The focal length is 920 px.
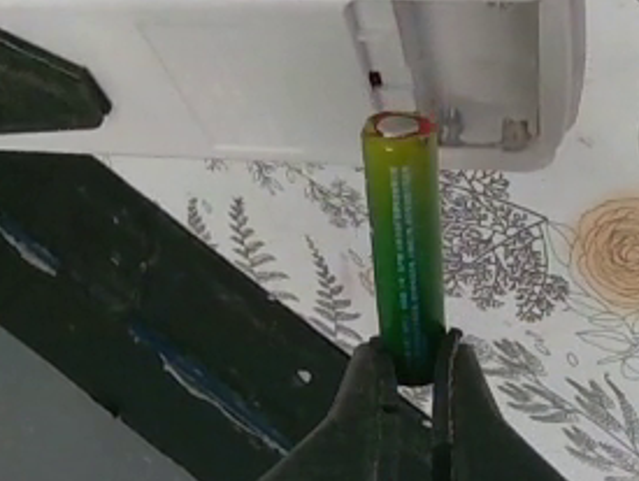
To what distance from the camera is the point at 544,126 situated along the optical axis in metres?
0.150

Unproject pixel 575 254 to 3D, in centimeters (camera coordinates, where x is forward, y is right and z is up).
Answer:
(27.5, 7.9, -0.4)

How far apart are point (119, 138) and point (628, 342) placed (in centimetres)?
17.7

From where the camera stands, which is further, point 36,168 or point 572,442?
point 36,168

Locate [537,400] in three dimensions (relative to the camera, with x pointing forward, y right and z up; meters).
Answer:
(0.309, 0.076, -0.055)

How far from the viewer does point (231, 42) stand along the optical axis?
146mm

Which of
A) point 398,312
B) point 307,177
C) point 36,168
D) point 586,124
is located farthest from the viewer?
point 36,168

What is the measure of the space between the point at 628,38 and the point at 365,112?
11.3cm

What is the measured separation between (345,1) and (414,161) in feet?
0.093

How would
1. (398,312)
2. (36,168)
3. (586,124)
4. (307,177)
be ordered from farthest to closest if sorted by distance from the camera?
(36,168)
(307,177)
(586,124)
(398,312)

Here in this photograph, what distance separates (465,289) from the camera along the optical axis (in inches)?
11.83

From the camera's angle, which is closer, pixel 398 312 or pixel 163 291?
pixel 398 312

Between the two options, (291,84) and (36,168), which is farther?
(36,168)

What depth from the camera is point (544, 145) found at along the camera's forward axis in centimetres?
15.3

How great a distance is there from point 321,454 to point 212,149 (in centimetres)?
9.2

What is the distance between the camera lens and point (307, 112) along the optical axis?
16.0cm

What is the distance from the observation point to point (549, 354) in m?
0.297

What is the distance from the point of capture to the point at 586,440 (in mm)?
308

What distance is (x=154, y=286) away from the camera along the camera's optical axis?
373mm

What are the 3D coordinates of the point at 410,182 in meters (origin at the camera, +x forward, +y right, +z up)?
(0.122, 0.012, 0.008)

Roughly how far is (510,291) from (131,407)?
7.89 inches

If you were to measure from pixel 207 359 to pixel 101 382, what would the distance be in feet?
0.221

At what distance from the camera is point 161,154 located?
18.1cm
